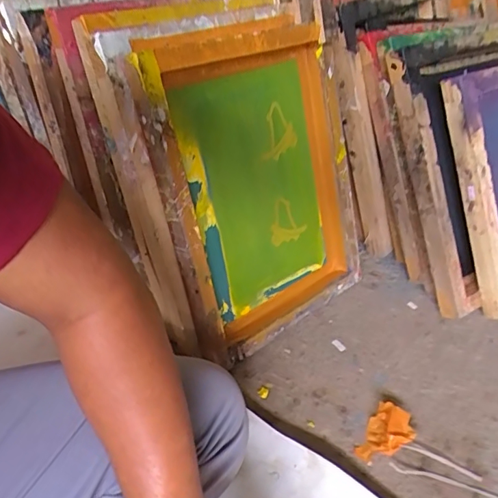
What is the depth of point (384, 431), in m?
0.643
